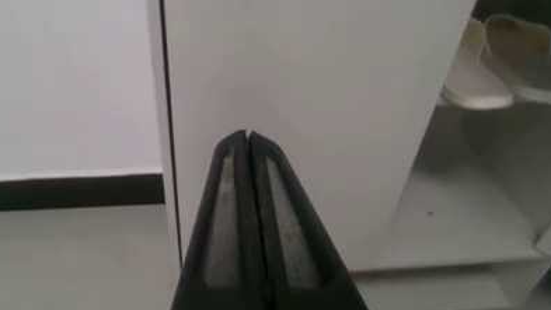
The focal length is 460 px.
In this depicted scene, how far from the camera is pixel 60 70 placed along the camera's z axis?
0.616m

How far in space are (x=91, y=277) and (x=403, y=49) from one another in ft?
1.825

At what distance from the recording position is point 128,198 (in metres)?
0.769

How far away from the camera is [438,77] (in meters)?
0.414

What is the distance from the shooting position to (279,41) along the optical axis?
0.355m

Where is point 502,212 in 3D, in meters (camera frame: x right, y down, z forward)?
(0.310, 0.081, 0.688)

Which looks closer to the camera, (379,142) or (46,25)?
(379,142)

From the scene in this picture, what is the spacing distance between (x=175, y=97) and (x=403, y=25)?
0.184 m

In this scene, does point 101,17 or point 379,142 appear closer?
point 379,142

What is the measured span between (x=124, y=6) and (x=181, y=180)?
288 mm

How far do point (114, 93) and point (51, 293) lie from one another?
0.318m

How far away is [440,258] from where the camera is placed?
0.619 meters

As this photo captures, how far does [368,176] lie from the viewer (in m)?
0.476

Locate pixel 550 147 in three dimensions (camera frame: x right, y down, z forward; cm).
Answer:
(34.0, -0.8, 63.2)

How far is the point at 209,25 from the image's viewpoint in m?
0.331

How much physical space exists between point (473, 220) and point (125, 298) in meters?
0.508

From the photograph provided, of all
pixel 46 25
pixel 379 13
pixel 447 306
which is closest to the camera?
pixel 379 13

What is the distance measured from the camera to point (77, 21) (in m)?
0.577

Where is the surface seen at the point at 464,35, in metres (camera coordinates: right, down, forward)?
(0.215, -0.138, 0.573)

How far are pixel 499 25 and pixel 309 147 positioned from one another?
1.017 ft

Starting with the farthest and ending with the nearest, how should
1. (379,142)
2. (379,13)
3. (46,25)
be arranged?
(46,25)
(379,142)
(379,13)

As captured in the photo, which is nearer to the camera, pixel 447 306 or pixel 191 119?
pixel 191 119

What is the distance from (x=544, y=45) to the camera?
0.578 metres
